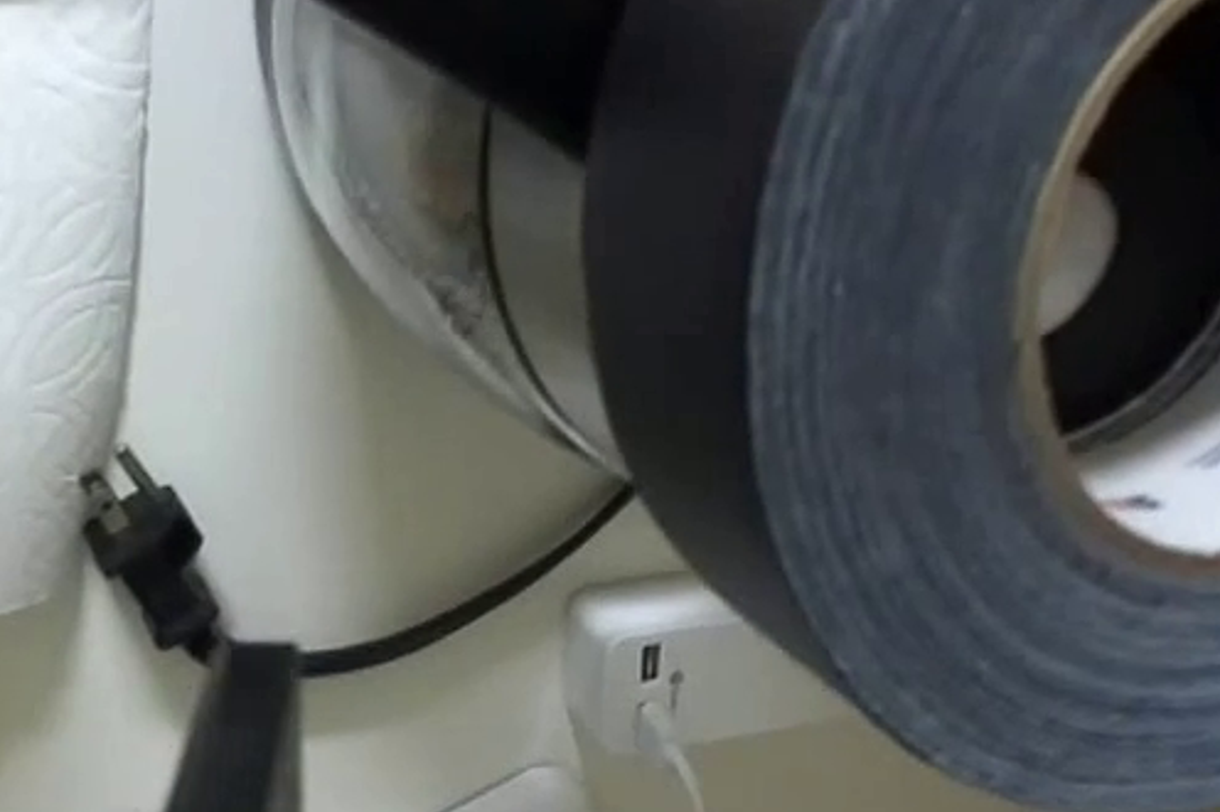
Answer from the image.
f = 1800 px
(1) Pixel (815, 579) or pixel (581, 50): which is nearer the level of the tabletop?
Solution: pixel (581, 50)
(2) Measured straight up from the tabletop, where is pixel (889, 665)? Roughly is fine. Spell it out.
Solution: twenty-eight centimetres
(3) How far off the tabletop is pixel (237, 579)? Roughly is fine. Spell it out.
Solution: zero centimetres
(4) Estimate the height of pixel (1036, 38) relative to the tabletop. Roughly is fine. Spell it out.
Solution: twenty-seven centimetres
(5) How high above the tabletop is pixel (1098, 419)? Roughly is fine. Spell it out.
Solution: twenty-three centimetres
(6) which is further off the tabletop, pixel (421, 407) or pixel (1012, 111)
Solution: pixel (1012, 111)
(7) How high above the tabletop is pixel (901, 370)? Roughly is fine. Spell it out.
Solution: twenty-eight centimetres
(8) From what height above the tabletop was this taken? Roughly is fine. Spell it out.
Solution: forty-five centimetres
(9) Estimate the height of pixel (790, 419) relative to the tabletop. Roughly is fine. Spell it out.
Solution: twenty-eight centimetres
